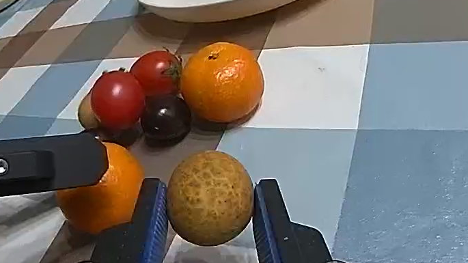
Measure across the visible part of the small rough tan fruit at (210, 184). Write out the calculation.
Real size ≈ 2.7 cm
Edges: (210, 150), (210, 246)
Size in pixels = 246 - 150 = 96 px
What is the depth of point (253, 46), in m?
0.263
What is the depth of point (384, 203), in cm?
14.8
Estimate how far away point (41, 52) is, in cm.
38.5
